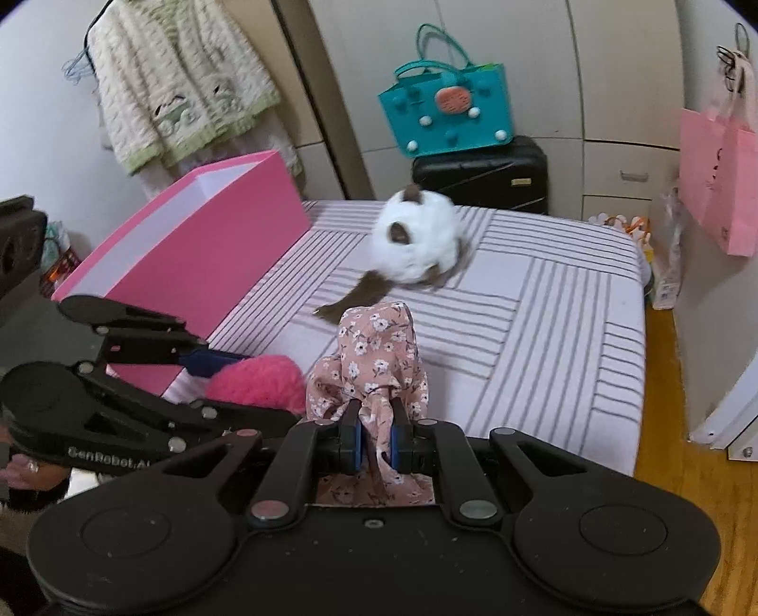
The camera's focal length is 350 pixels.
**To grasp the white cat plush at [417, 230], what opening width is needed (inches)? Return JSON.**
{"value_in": 2.8}

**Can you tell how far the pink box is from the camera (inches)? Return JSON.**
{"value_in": 11.7}

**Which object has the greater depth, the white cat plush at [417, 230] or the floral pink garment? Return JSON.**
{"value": "white cat plush"}

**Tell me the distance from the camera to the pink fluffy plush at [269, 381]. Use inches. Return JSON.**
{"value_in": 6.7}

